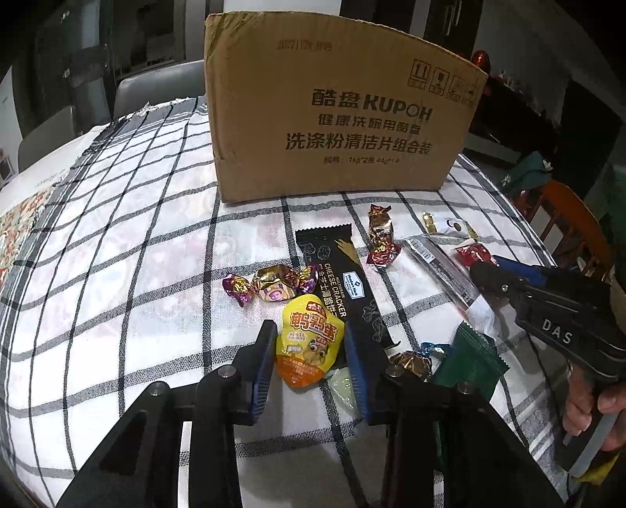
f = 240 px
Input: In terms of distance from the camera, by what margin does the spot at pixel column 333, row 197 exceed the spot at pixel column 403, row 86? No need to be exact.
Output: Roughly 8 centimeters farther from the camera.
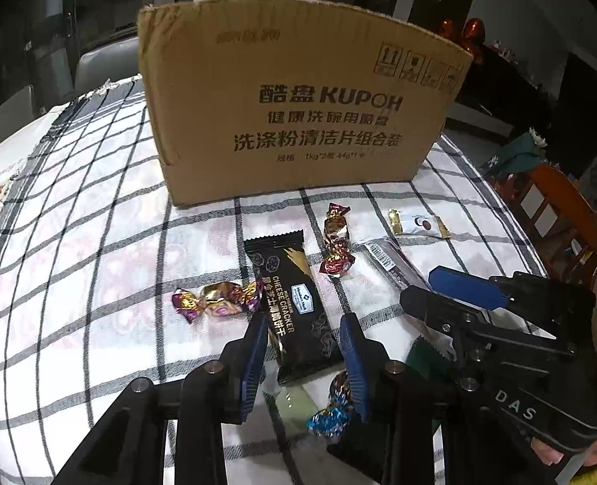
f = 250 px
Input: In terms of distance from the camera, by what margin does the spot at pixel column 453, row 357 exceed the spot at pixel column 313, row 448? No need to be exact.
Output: Roughly 4 centimeters farther from the camera.
